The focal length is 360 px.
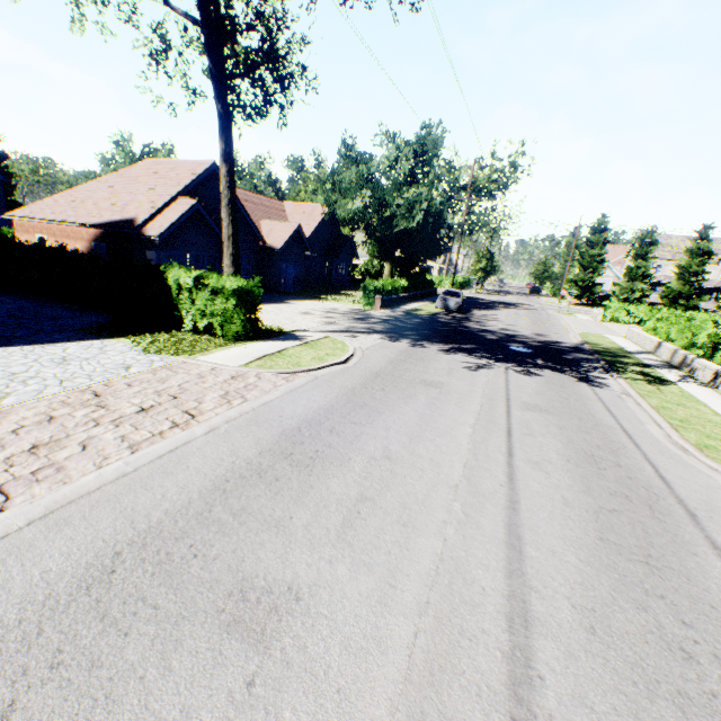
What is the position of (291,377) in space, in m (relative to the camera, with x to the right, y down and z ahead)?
(-1.88, 0.47, 9.77)

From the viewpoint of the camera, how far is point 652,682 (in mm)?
3219

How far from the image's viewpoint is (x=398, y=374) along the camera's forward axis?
1120 centimetres

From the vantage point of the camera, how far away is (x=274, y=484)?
17.4 feet

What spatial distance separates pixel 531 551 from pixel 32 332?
14395 mm

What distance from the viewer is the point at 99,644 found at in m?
3.02

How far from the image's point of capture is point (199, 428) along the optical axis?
661 centimetres

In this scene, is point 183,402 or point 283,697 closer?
point 283,697

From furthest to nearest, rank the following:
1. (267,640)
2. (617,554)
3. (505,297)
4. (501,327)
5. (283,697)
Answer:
(505,297)
(501,327)
(617,554)
(267,640)
(283,697)

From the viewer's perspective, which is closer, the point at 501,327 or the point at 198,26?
the point at 198,26

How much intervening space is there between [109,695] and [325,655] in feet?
5.35

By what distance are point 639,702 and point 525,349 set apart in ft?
50.8

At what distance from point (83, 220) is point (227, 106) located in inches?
511

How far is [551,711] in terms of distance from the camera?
9.58 ft

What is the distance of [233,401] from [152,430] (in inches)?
70.9

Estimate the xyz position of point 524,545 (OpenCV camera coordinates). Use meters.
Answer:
(2.12, 2.40, 4.67)

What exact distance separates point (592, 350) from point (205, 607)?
20.0 meters

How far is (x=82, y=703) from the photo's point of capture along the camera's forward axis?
264 centimetres

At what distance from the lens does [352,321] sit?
19172 mm

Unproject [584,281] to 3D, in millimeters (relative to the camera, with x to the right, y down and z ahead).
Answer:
(30609, -10871, 49344)

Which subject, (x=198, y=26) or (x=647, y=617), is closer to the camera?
(x=647, y=617)

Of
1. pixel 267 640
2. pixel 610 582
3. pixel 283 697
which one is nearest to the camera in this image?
pixel 283 697

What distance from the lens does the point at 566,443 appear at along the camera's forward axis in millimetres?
7734
